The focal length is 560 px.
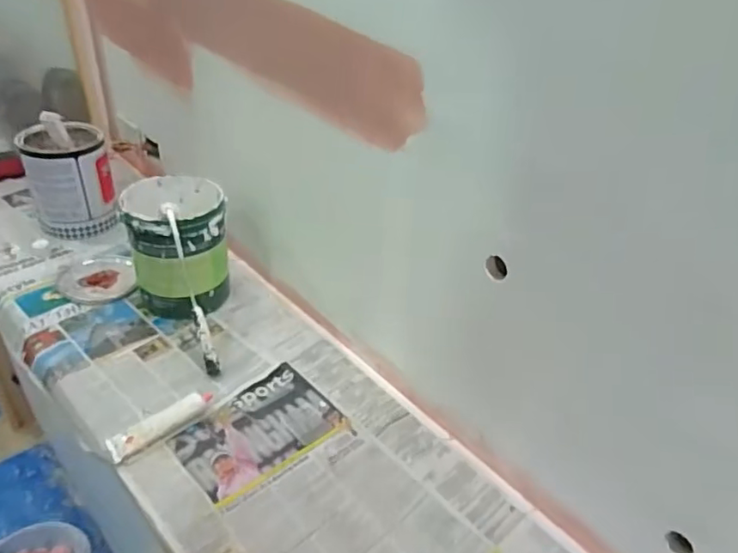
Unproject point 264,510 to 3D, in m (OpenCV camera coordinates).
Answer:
(-0.141, 0.317, 0.760)

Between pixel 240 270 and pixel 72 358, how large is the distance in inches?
14.59

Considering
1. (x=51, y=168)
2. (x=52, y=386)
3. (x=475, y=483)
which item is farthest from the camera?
(x=51, y=168)

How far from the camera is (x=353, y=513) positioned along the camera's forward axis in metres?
0.764

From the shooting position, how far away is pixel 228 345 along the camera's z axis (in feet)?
3.338

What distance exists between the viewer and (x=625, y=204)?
2.006 ft

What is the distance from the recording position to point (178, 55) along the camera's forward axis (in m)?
1.174

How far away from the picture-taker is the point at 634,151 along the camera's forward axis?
60.1cm

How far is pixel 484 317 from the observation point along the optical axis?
0.724m

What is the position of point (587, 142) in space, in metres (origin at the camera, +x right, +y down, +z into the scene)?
(0.252, -0.155, 0.631)

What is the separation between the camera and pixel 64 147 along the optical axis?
117.0 cm

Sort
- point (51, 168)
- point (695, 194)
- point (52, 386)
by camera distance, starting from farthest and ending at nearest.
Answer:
point (51, 168) → point (52, 386) → point (695, 194)

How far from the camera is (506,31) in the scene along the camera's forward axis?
0.644 m

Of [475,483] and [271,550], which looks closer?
[271,550]

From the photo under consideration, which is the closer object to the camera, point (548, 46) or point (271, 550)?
point (548, 46)

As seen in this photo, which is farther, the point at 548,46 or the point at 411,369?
the point at 411,369

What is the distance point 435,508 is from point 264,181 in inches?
26.71

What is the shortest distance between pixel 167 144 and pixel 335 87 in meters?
0.731

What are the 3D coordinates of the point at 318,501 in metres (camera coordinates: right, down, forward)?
(-0.070, 0.313, 0.775)

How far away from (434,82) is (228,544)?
638 millimetres

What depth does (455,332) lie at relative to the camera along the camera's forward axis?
2.533ft

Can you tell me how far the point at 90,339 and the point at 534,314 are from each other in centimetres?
78.6

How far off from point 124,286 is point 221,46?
0.514 metres
